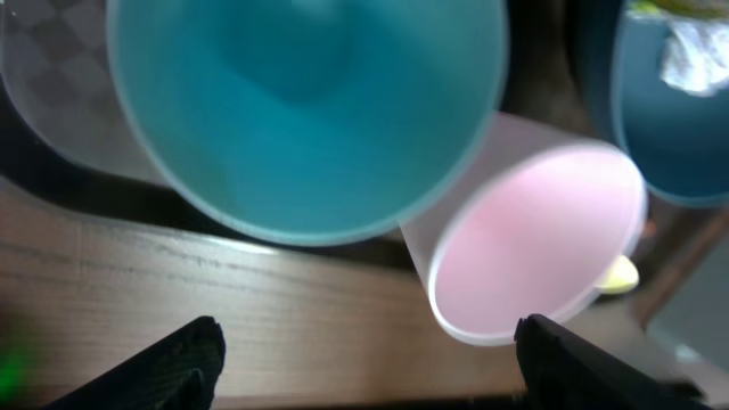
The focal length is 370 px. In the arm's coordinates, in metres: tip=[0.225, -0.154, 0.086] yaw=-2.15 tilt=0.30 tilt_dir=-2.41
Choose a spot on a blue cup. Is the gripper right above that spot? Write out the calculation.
Blue cup: at (310, 104)
Spot straight below the gripper: (307, 176)
Error right in the image ≈ 0.002 m
Error up in the image ≈ 0.037 m
Image right, in the arm's axes = (cos(yaw), sin(yaw)) = (cos(-2.15), sin(-2.15)) = (-0.547, -0.837)
Image up, in the arm's axes = (-sin(yaw), cos(yaw)) = (0.837, -0.547)
Move = error right * image right + error up * image up = 0.002 * (-0.547, -0.837) + 0.037 * (0.837, -0.547) = (0.030, -0.022) m
New position = tip + move = (0.225, -0.154) + (0.030, -0.022) = (0.255, -0.176) m
Distance to move = sqrt(0.030^2 + (-0.022)^2) = 0.037 m
Lined up (within 0.02 m)? 0.037 >= 0.02, so no
